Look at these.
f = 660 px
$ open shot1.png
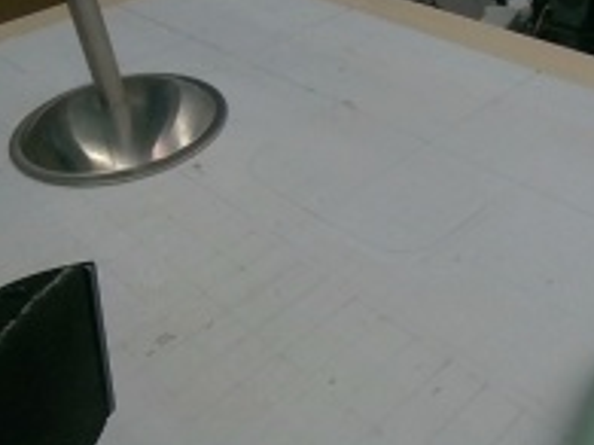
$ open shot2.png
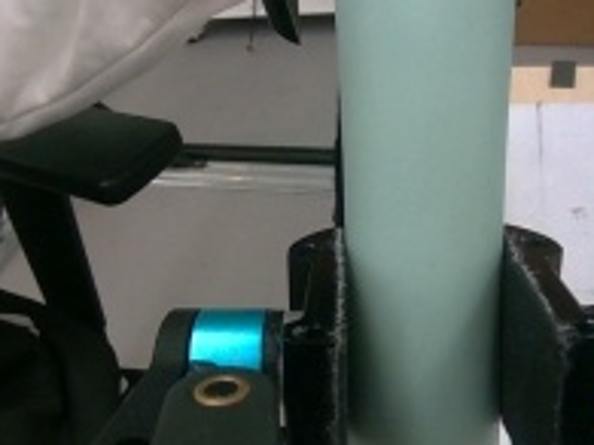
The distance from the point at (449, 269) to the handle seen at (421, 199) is eleven millimetres.
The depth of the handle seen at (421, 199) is eighty-seven millimetres.
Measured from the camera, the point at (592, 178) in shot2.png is four hundred thirty-eight millimetres away.
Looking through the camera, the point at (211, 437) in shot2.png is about sixty-one millimetres away.
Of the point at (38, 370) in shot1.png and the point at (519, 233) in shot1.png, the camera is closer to the point at (38, 370) in shot1.png.
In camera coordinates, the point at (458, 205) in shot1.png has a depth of three hundred sixty-five millimetres.
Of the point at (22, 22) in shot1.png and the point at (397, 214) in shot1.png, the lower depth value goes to the point at (397, 214) in shot1.png.
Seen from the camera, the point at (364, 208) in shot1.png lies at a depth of three hundred seventy-two millimetres.
